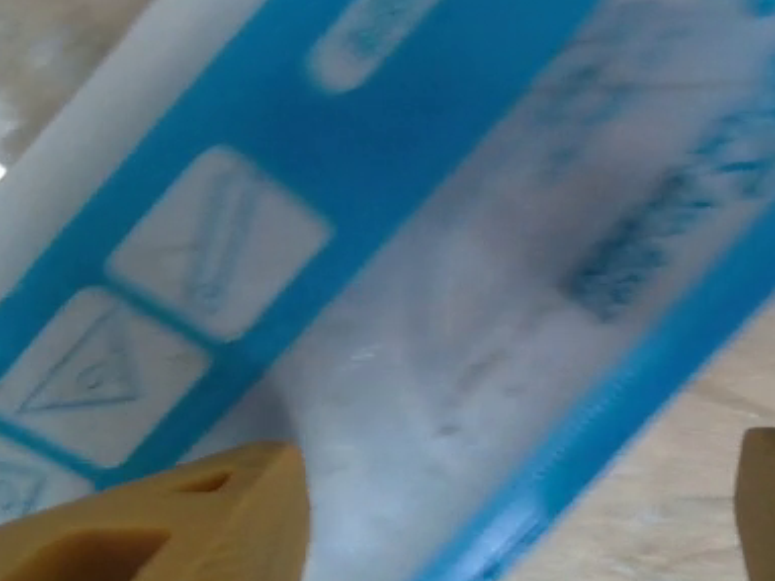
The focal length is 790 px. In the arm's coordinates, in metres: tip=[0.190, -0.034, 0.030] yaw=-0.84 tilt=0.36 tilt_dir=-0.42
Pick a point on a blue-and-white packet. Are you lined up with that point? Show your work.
Blue-and-white packet: pixel (537, 106)
Going straight down, the gripper lands at: (475, 396)
Offset right in the picture ≈ 0.007 m
Offset up in the picture ≈ 0.041 m
Picture right, in the arm's axes = (cos(yaw), sin(yaw)) = (cos(-0.84), sin(-0.84)) = (0.667, -0.745)
Picture up, in the arm's axes = (-sin(yaw), cos(yaw)) = (0.745, 0.667)
Move = offset right · picture right + offset up · picture up = 0.007 · (0.667, -0.745) + 0.041 · (0.745, 0.667) = (0.035, 0.022) m
Goal = tip + move = (0.190, -0.034) + (0.035, 0.022) = (0.225, -0.012) m
Distance to move = √(0.035² + 0.022²) = 0.041 m
Lined up (within 0.02 m)? 0.041 ≥ 0.02, so no
